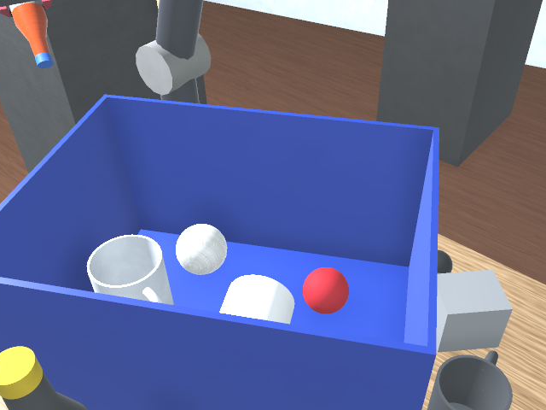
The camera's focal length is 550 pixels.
The mug at 471,384 is it farther from camera than the ball at 325,290? Reply YES or NO.
NO.
How far is the point at 447,129 from the mug at 471,384? A rough figure will do.
Estimated: 1968 mm.
How far into the scene is the point at 473,259, counting from the camera? A rough figure will do.
Around 749 mm.
Depth check: which is nearer the camera, the block at 470,311 or the point at 274,254?
The block at 470,311 is closer to the camera.
What's the distance from my viewpoint to the point at 218,237? A rough figure will do.
Maybe 716 mm.
From the camera's viewpoint, is the point at 68,90 closer in than the point at 442,376? Reply YES or NO.
NO.
Need depth of the point at 447,129 from the camera. A rough figure will do.
Somewhere near 2374 mm.
So how far away from us is the point at 446,233 in this picture? A rough figure will do.
About 2118 mm.
